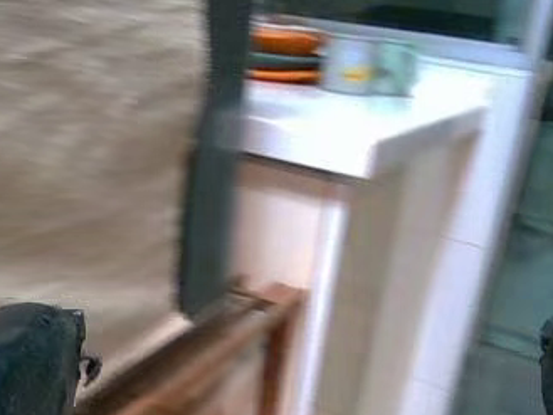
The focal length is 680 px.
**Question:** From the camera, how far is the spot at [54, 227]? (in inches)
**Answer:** 14.2 inches

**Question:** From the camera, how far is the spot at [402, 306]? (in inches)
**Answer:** 38.4 inches

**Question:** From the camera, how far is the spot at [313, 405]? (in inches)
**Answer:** 29.5 inches

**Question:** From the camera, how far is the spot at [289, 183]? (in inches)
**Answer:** 26.8 inches

